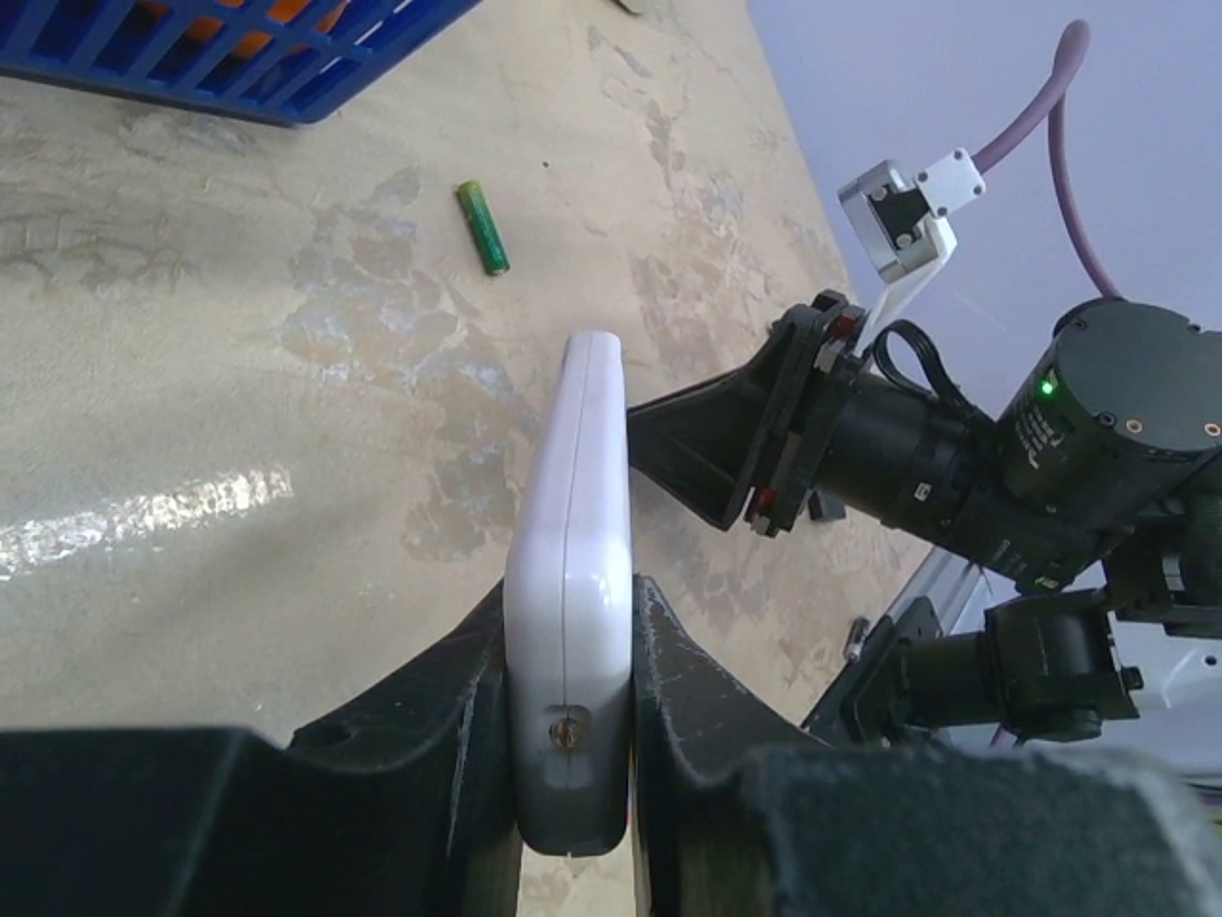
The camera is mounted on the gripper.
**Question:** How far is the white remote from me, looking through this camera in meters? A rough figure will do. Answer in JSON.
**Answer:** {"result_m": 0.11}

